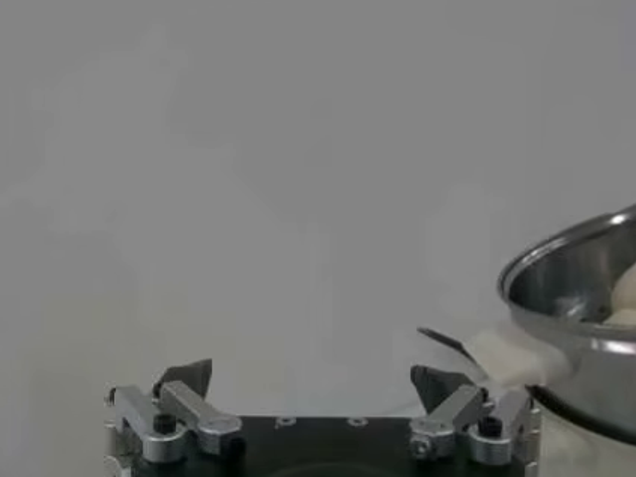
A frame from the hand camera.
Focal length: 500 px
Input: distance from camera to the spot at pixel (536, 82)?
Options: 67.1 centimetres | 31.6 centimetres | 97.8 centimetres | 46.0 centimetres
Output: 67.1 centimetres
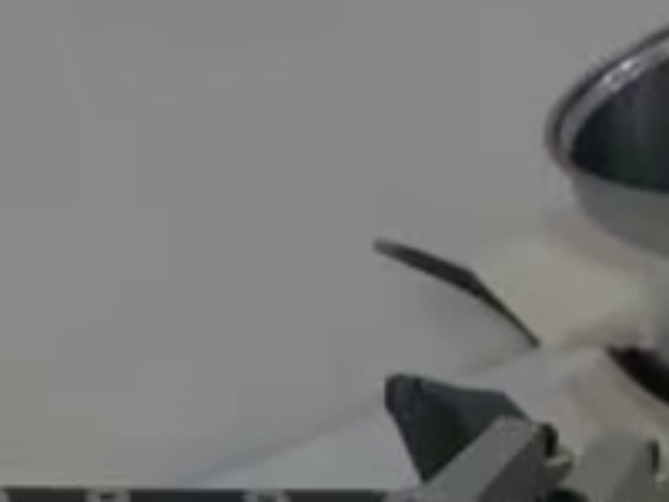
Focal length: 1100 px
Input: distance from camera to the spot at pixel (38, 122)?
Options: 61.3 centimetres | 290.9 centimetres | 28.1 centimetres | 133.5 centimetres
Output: 61.3 centimetres
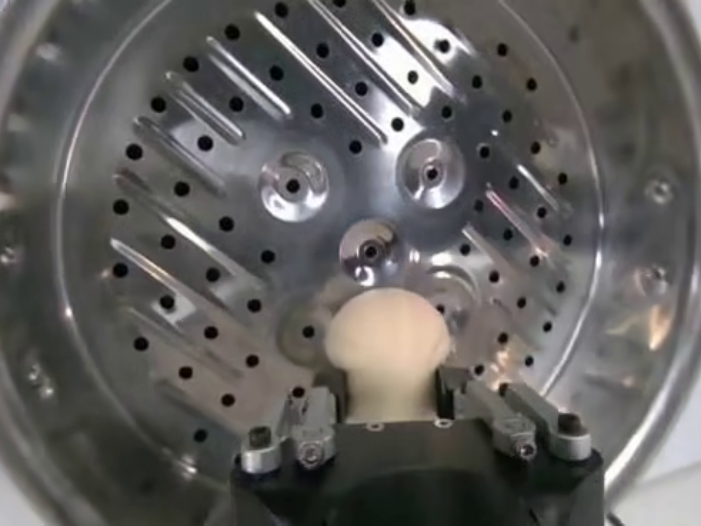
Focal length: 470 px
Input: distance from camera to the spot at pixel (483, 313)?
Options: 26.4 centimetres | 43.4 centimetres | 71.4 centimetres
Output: 26.4 centimetres
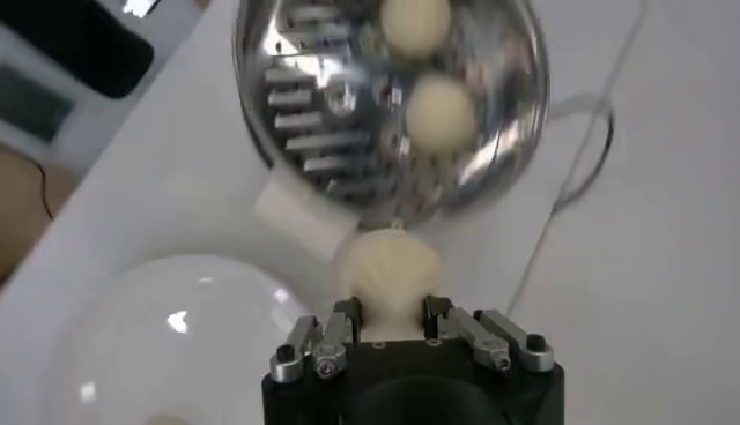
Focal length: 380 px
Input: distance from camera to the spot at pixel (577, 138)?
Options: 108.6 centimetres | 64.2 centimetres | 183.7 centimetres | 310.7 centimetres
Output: 64.2 centimetres
